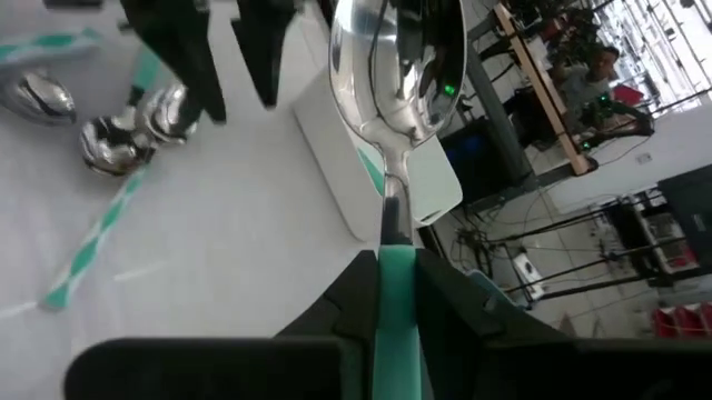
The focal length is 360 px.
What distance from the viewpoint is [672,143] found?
10.553ft

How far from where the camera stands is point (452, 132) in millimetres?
2526

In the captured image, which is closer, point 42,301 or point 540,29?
point 42,301

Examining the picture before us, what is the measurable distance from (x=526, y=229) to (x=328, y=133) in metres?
3.23

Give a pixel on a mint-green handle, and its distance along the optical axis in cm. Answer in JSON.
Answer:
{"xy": [395, 300], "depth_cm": 9.0}

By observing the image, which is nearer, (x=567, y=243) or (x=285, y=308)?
(x=285, y=308)

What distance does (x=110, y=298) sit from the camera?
20.9cm

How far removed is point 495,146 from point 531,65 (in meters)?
0.56

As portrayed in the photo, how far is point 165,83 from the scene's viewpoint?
11.24 inches

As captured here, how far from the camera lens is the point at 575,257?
3626 mm

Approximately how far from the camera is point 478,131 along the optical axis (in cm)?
236.0

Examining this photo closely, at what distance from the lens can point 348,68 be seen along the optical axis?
10.9cm

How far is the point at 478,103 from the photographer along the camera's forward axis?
8.595ft

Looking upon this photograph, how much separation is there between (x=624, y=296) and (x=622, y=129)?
2.78 metres

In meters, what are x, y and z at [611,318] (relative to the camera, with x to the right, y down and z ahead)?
(2.948, 1.352, 4.155)

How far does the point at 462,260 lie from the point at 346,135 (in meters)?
2.19

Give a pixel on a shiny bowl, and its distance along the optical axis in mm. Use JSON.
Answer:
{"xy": [395, 67], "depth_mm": 110}

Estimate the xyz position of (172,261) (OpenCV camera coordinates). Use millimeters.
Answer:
(-125, 40, 244)

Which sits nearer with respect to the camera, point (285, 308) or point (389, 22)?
point (389, 22)
